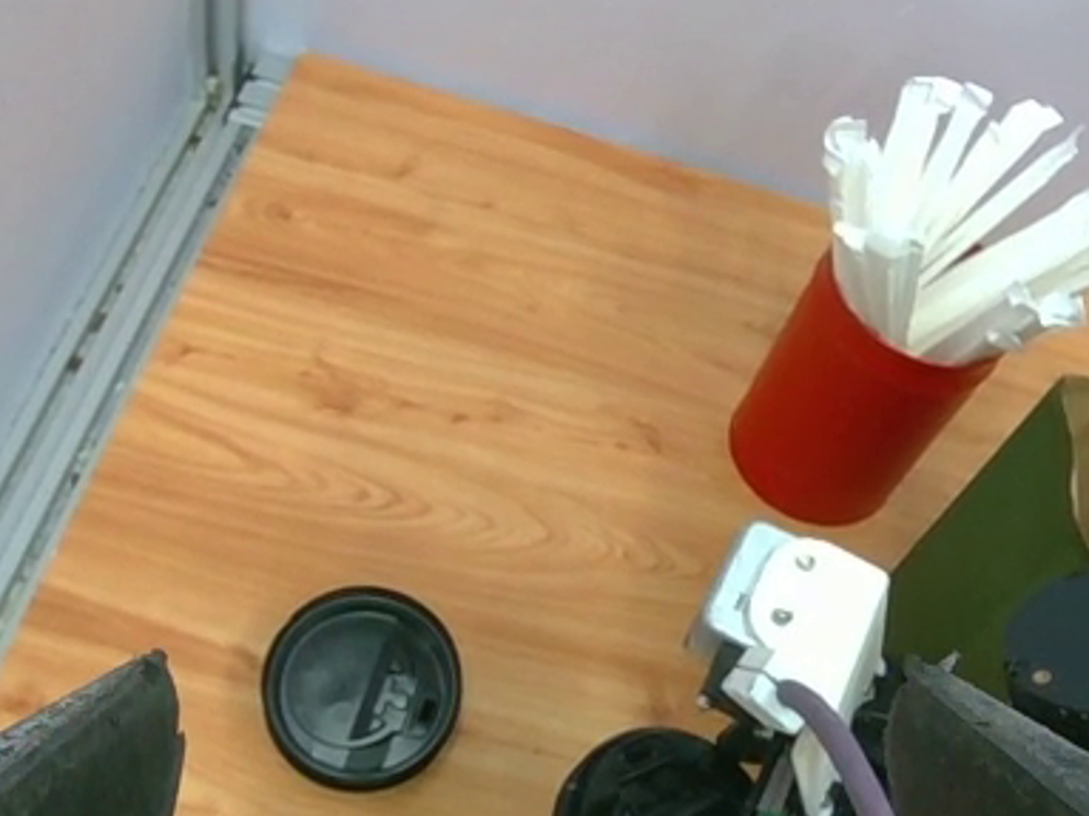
Jaw opening for the black plastic lid?
approximately 91 millimetres
